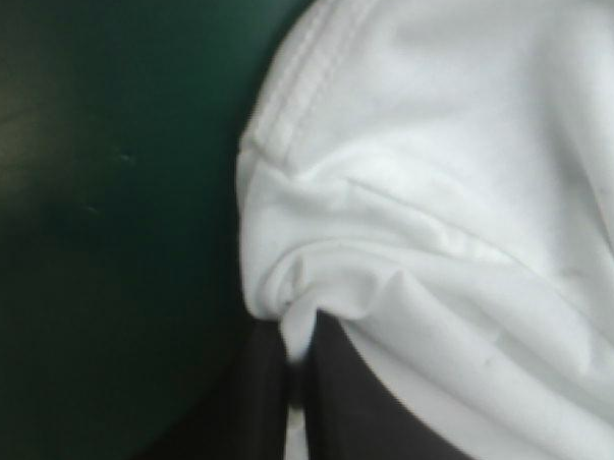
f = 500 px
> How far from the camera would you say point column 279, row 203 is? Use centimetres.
About 10.2 centimetres
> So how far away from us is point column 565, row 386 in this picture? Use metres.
About 0.132 metres
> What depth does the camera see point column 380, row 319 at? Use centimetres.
About 11.5 centimetres
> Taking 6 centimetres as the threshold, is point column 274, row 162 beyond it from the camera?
Yep
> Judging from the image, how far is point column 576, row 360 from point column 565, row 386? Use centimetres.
About 1.0 centimetres
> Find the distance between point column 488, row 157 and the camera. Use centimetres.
About 11.0 centimetres
